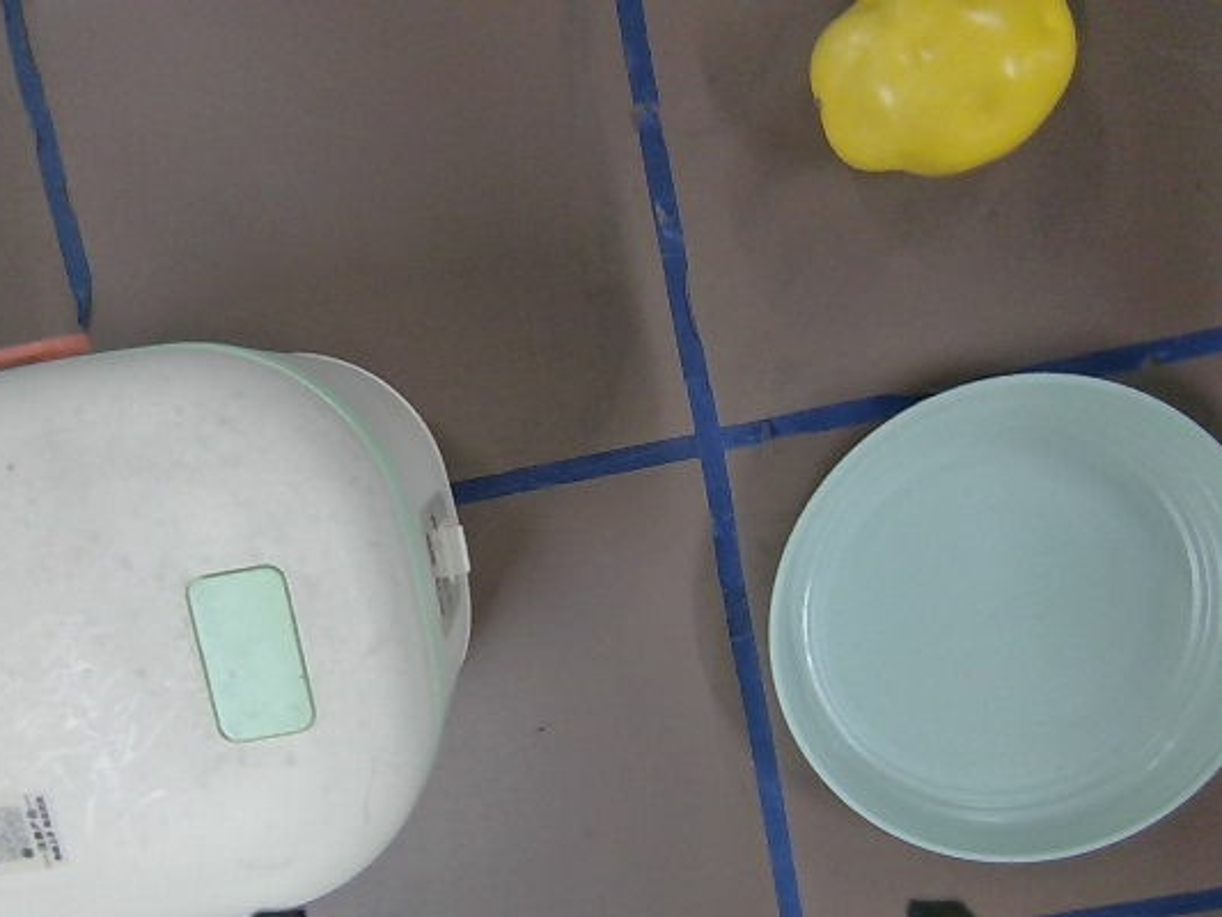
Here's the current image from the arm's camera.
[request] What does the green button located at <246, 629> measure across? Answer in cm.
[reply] About 2.5 cm, judging by the image.
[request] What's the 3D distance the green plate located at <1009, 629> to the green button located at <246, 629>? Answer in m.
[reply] My estimate is 0.322 m.
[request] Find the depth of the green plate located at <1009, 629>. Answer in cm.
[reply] 44.5 cm from the camera.
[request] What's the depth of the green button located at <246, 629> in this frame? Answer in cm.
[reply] Maybe 27.6 cm.
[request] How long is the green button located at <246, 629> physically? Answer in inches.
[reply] Approximately 1.7 in.
